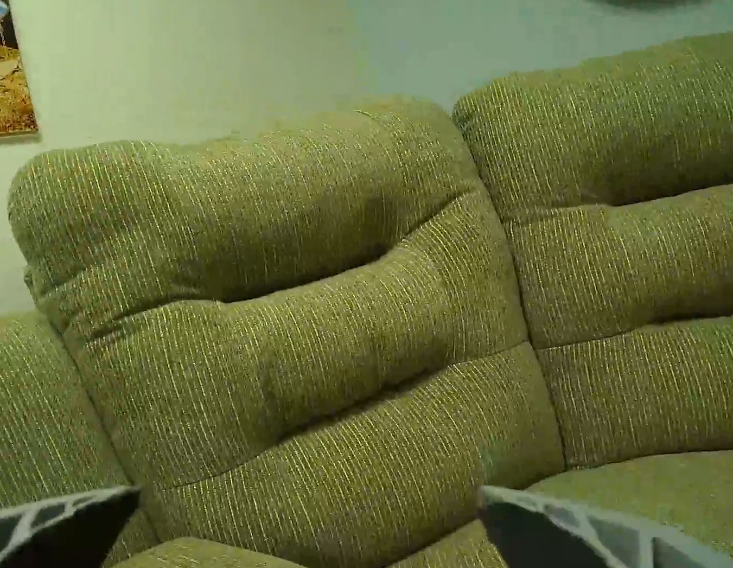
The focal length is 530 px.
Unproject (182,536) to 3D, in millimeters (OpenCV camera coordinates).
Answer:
(-225, 311, 596)

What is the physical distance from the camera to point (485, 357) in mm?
808

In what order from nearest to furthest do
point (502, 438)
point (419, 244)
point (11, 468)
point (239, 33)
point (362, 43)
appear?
point (11, 468), point (502, 438), point (419, 244), point (239, 33), point (362, 43)

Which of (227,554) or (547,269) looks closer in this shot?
(227,554)

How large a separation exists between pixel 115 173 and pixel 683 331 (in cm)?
86.6

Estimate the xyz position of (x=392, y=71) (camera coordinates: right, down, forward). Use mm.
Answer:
(89, -676, 1721)

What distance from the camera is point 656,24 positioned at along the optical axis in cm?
126.0

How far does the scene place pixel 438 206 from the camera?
34.25 inches

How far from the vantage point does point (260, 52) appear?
1415 mm

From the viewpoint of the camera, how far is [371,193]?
32.60 inches

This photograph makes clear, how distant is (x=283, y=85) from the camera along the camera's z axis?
146.3 centimetres

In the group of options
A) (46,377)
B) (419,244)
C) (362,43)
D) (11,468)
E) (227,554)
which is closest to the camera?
(227,554)

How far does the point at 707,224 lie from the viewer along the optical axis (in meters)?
0.83

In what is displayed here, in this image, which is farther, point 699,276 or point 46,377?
point 699,276

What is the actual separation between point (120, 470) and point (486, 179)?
742 mm

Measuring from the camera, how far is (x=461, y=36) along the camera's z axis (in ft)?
5.13

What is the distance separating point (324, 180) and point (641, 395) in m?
0.58

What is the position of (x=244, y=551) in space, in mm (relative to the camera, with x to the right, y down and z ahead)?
(-120, 272, 494)

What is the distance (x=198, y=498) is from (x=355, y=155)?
0.55 m

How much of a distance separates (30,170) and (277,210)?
13.32 inches

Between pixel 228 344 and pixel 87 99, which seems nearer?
pixel 228 344

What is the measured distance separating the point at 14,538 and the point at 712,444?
0.93 m

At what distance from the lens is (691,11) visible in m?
1.21
